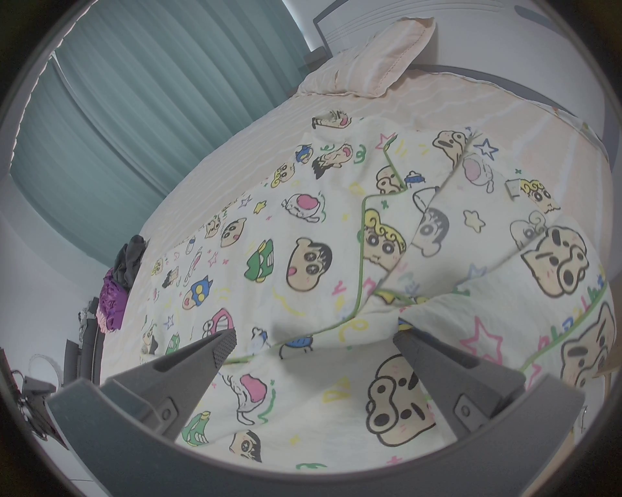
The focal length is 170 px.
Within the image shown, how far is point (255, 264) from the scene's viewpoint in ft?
0.560

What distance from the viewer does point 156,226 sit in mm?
630

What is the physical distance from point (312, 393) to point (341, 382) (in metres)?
0.022

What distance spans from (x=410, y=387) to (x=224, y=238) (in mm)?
257

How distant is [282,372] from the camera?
103mm

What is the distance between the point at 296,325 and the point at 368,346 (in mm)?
55

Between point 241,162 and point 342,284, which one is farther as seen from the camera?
point 241,162

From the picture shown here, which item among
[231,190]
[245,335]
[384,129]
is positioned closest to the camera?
[245,335]

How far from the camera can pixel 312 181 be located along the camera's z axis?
197mm

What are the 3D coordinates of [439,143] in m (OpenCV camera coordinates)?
(0.125, -0.102, 0.121)

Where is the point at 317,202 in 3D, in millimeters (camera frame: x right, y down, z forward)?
(8, -49, 175)

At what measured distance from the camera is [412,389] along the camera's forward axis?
0.206ft

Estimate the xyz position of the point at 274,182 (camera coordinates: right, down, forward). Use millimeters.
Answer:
(-54, -102, 241)

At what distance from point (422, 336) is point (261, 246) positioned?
163 mm

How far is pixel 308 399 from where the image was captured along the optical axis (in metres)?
0.084

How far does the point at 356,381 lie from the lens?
7.8 centimetres

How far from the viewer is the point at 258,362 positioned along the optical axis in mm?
115

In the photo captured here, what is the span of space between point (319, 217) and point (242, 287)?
10.6 centimetres

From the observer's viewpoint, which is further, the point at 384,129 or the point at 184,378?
the point at 384,129

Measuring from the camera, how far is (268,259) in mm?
165

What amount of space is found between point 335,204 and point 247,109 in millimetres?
1509

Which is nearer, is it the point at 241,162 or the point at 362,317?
the point at 362,317

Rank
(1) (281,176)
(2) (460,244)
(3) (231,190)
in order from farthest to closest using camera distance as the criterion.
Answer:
1. (3) (231,190)
2. (1) (281,176)
3. (2) (460,244)
